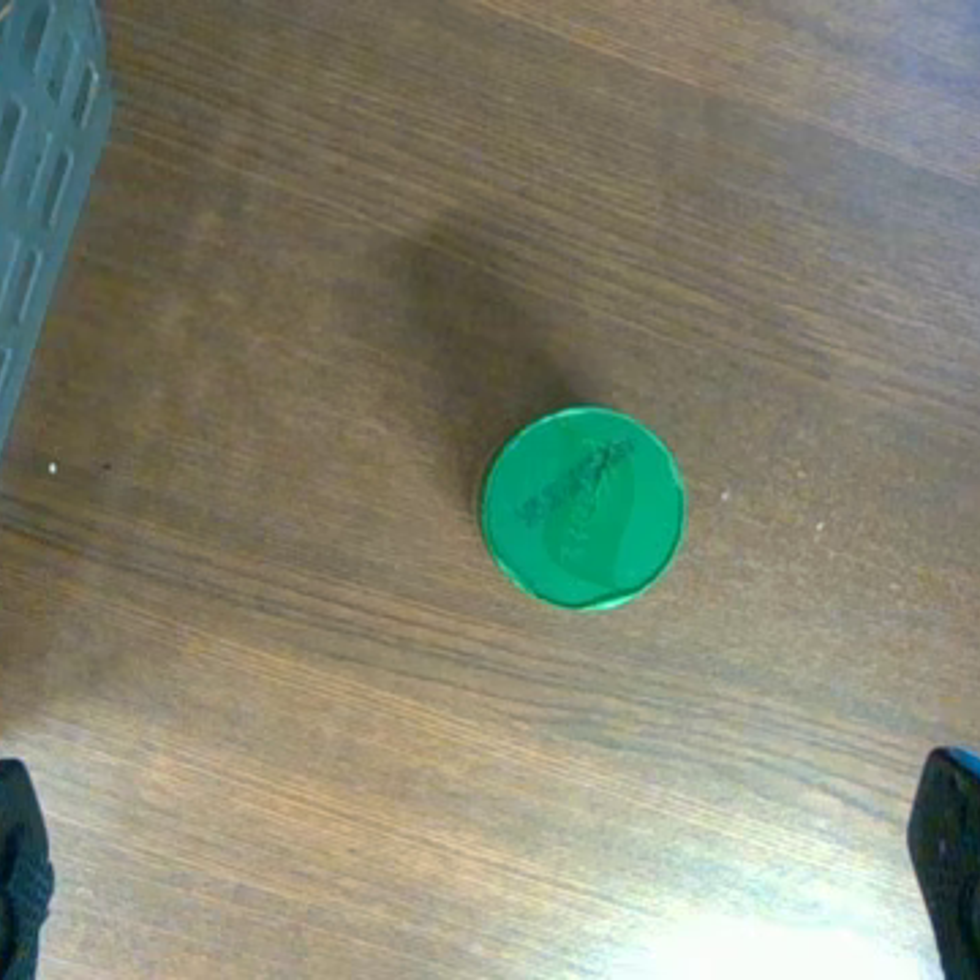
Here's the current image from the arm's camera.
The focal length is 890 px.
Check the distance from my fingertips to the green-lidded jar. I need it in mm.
197 mm
